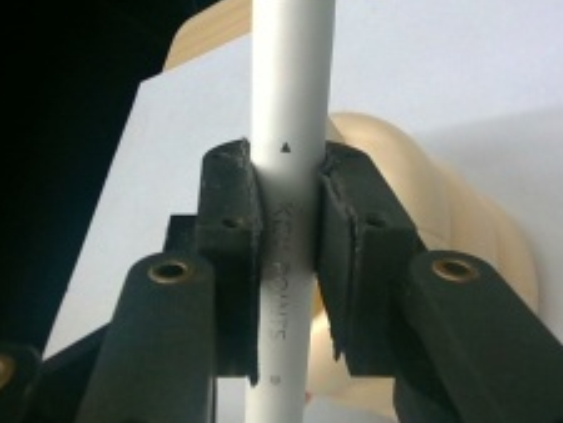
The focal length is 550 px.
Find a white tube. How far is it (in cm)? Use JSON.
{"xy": [289, 176], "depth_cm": 9.6}
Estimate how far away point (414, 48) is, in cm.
32.4
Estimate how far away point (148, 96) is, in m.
0.592
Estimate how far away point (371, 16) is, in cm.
36.6
